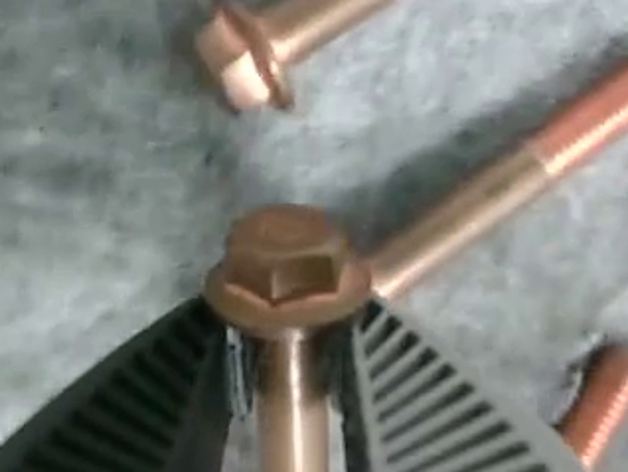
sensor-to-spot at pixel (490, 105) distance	0.149 meters
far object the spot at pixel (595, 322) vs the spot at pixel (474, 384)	The spot at pixel (595, 322)
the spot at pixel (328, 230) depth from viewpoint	0.110 meters
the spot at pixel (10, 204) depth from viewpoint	0.137 meters
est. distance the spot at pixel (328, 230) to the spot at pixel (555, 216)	0.059 meters
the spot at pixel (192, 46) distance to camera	0.138 meters
